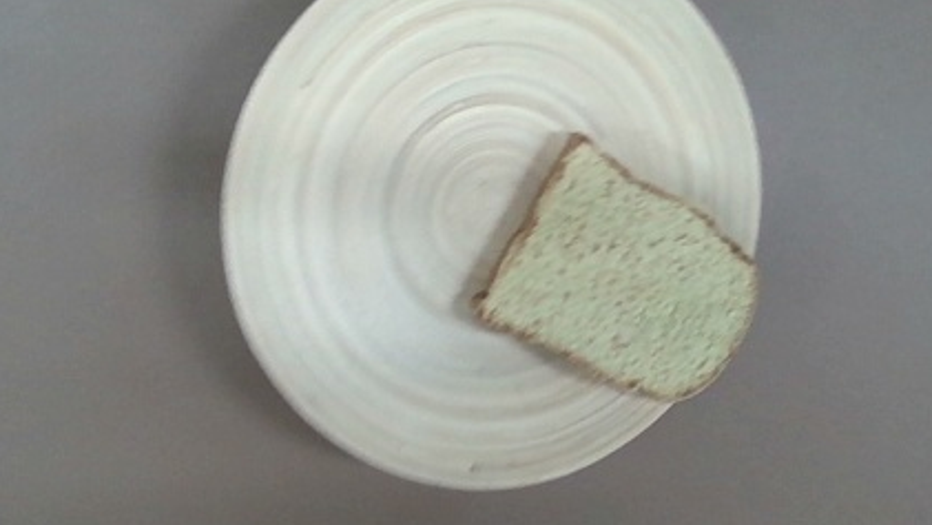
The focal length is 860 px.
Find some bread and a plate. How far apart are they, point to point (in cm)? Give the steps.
Bread: at (618, 278), depth ≈ 48.8 cm
Plate: at (406, 120), depth ≈ 45.9 cm
Gap in the image plane ≈ 14.5 cm
Depth gap = 48.8 − 45.9 = 2.9 cm
Straight-line distance = √(gap in the image plane² + depth gap²) = √(14.5² + 2.9²) = 14.8 cm
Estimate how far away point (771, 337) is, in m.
0.585
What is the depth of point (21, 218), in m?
0.426
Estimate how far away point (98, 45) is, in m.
0.419
